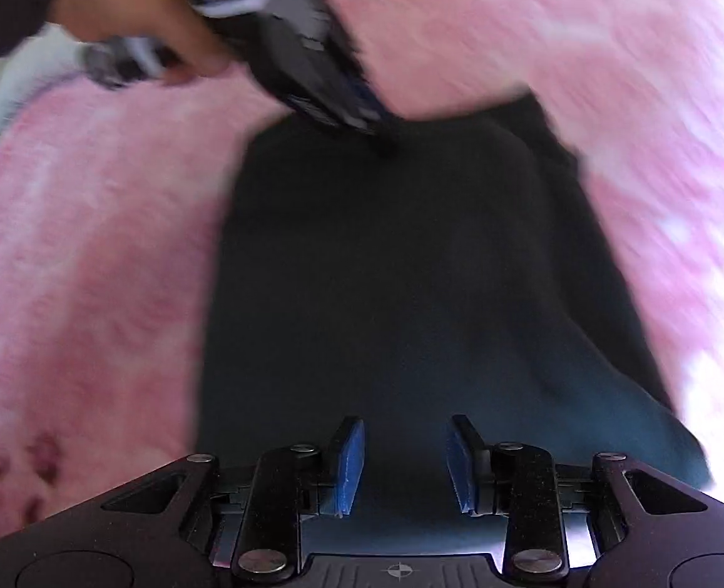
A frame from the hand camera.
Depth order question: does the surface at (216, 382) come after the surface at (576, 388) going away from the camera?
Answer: Yes.
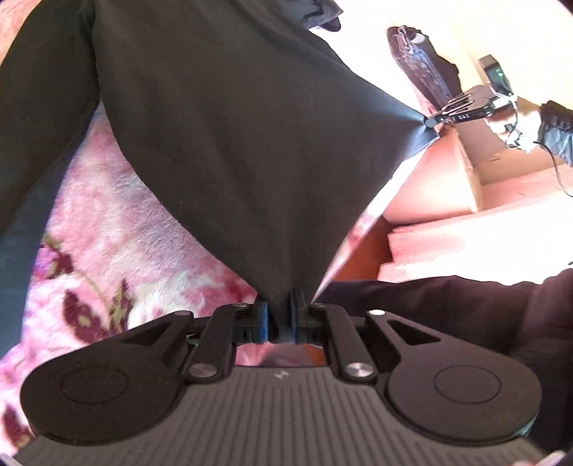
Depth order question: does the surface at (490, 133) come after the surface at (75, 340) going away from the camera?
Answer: Yes.
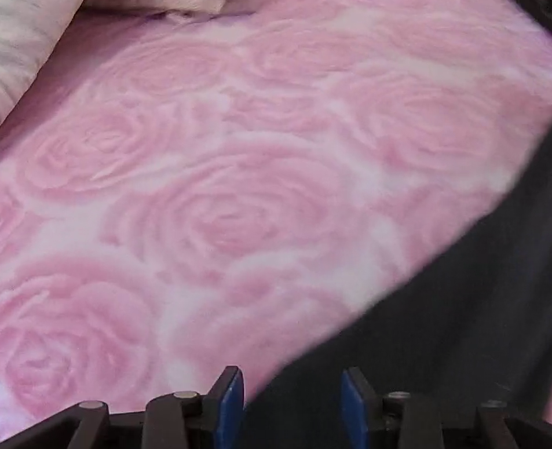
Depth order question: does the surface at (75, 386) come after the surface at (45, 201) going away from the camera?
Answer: No.
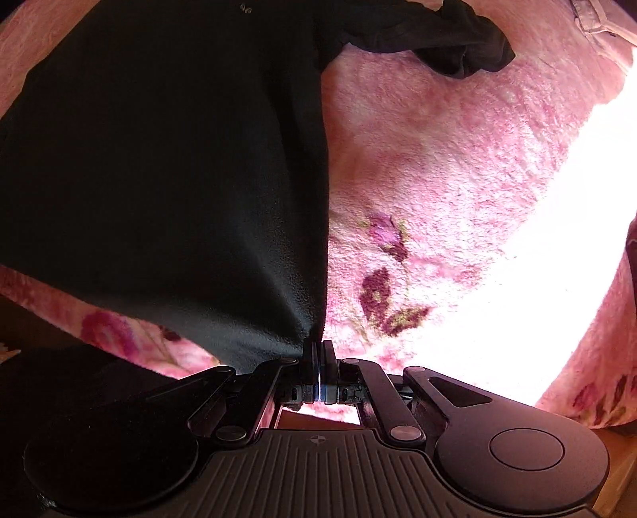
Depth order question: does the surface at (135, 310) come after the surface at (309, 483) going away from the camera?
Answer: Yes.
